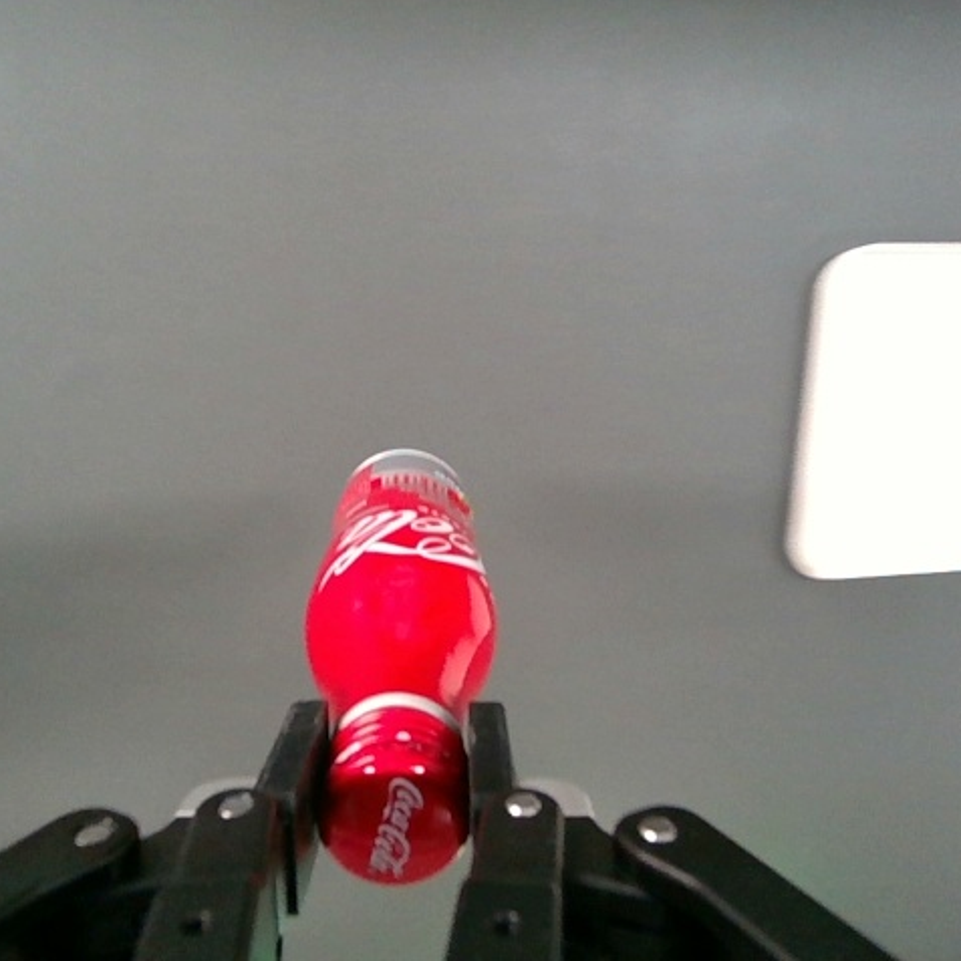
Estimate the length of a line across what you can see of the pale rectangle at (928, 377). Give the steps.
Physical size ≈ 25.9 cm
Endpoints: (928, 244), (928, 573)
Size in the image = 573 - 244 = 329 px
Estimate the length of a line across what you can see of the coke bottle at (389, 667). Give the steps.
Physical size ≈ 4.3 cm
Endpoints: (311, 667), (490, 667)
Size in the image = 490 - 311 = 179 px
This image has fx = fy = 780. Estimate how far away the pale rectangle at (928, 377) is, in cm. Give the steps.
Depth = focal length × physical size / size in the image = 780 × 25.9 / 329 = 61.4 cm
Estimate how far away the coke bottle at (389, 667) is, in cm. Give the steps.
Depth = focal length × physical size / size in the image = 780 × 4.3 / 179 = 18.7 cm
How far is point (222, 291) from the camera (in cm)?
50.4
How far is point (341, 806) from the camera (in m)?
0.139
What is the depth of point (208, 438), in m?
0.529
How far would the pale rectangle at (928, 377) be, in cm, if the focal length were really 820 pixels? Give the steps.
Depth = focal length × physical size / size in the image = 820 × 25.9 / 329 = 64.6 cm
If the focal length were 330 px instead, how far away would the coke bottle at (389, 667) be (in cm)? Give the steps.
Depth = focal length × physical size / size in the image = 330 × 4.3 / 179 = 7.9 cm
